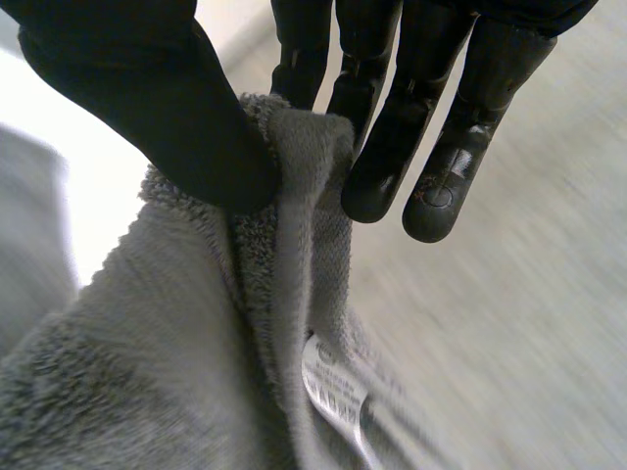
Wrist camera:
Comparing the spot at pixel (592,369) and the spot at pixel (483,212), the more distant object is the spot at pixel (483,212).
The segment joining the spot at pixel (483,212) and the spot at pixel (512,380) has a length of 234 mm.
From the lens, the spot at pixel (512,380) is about 509 mm away.
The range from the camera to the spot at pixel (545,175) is 544 mm.
